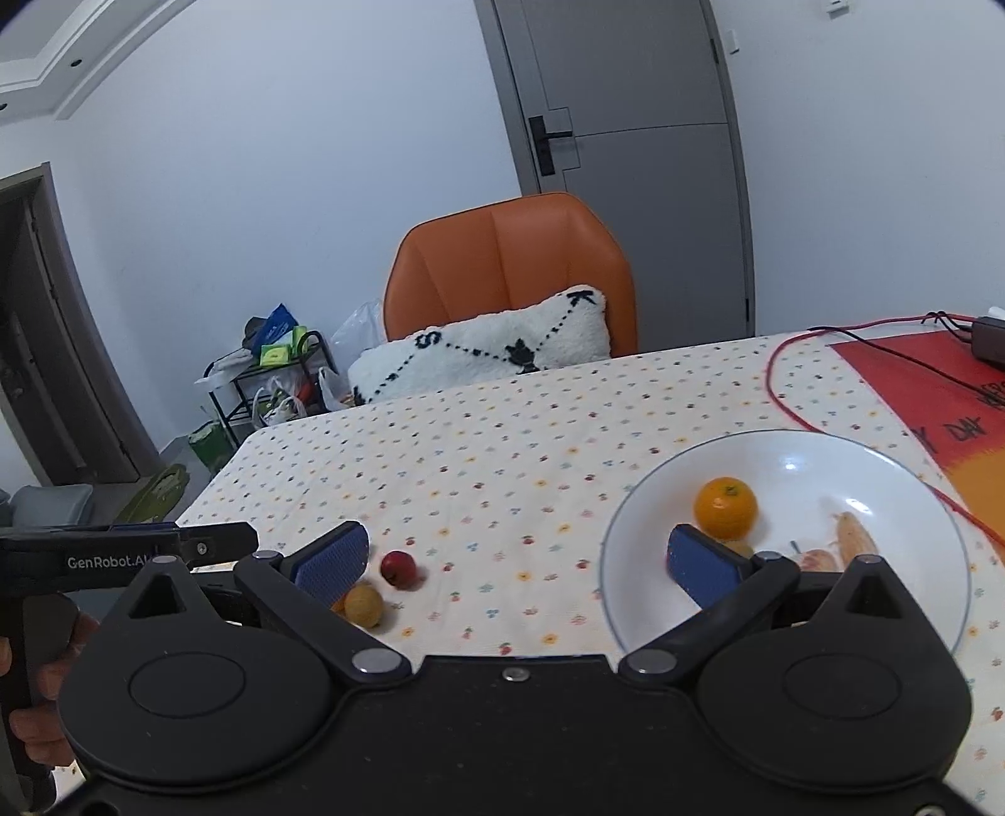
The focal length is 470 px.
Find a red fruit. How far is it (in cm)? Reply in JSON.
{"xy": [399, 570], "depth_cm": 28.0}
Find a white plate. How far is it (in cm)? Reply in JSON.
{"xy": [804, 477], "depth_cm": 25.6}
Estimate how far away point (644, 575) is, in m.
0.233
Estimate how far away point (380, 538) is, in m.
0.335
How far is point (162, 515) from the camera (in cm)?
181.2
